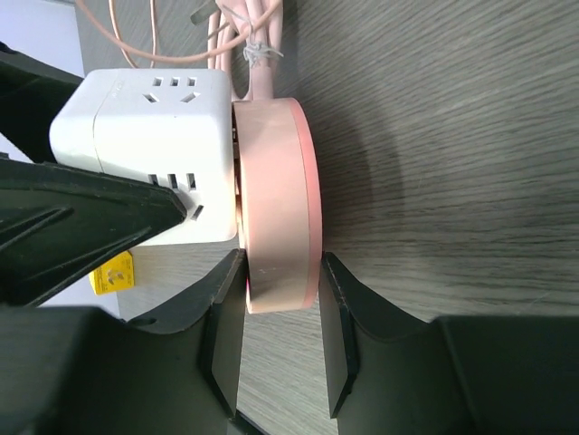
- the surface at 179,120 or the surface at 140,256 farther away: the surface at 140,256
- depth to the surface at 284,392: 0.249 metres
- estimated depth of the surface at 66,207: 0.108 metres
- nearer item, the surface at 60,55 vs the surface at 436,150: the surface at 436,150
- point-to-point distance the surface at 436,150–the surface at 179,120: 0.095 metres
- viewer distance to the surface at 122,285: 0.576 metres
- the surface at 284,392 / the surface at 66,207 distance: 0.200 metres
- Euclidean distance the surface at 140,256 to the surface at 122,285: 0.086 metres
